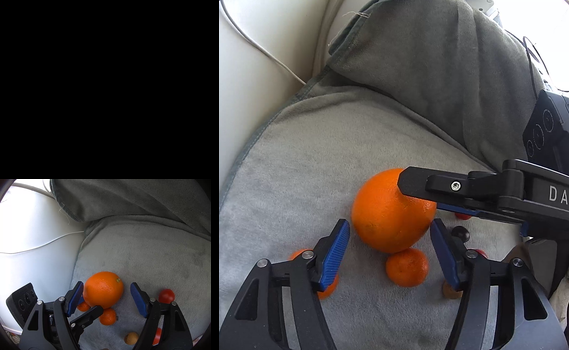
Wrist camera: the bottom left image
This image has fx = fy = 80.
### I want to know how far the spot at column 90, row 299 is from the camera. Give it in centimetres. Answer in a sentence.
The spot at column 90, row 299 appears at a camera distance of 11.8 centimetres.

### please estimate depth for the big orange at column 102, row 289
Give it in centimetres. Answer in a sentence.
In camera coordinates, the big orange at column 102, row 289 has a depth of 11.4 centimetres.

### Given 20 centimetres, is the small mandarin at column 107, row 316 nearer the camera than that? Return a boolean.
true

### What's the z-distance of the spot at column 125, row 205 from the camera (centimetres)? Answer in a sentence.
The depth of the spot at column 125, row 205 is 11.9 centimetres.

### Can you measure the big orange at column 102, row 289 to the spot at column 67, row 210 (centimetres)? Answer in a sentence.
The vector from the big orange at column 102, row 289 to the spot at column 67, row 210 has a length of 18.4 centimetres.

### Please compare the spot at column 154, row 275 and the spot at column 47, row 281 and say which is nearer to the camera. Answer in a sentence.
Of the spot at column 154, row 275 and the spot at column 47, row 281, the lower depth value goes to the spot at column 154, row 275.

